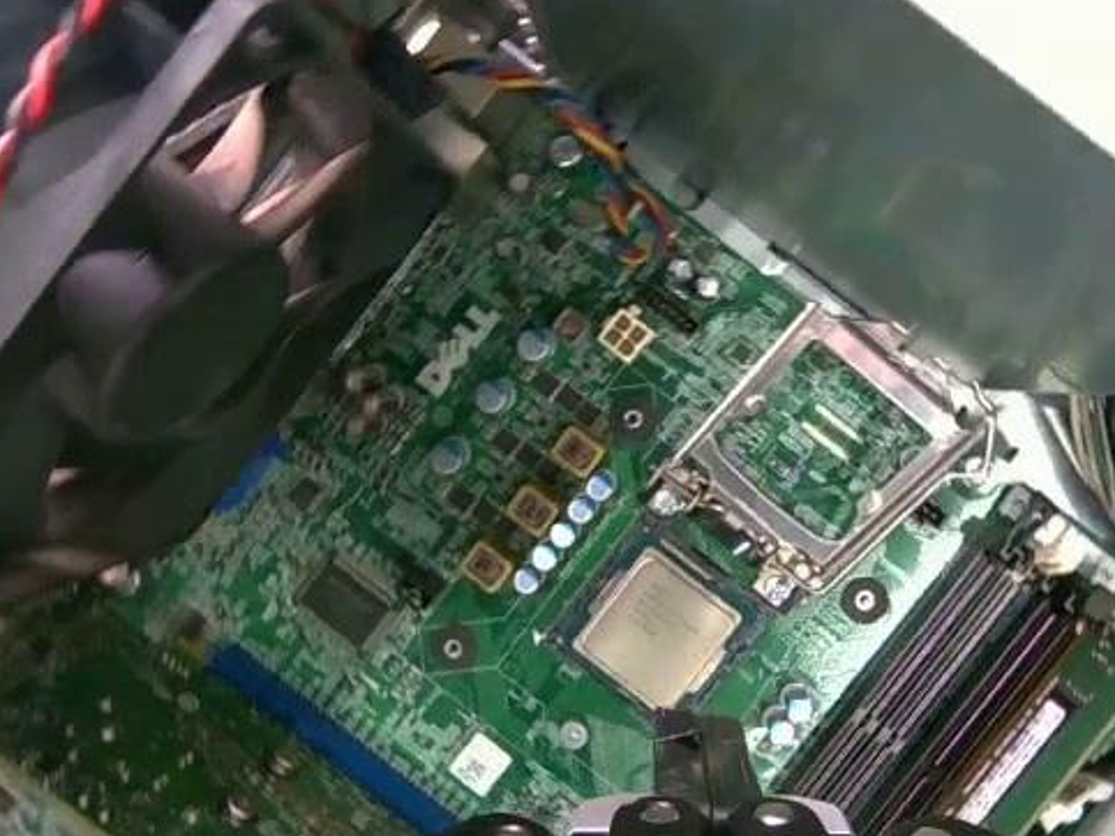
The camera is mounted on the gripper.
Q: If I'm looking through this camera, how far away is the hinged socket cover? Answer in inches. Roughly is fine.
A: 9
Q: Which is nearest the camera out of the cpu and the black fan?
A: black fan
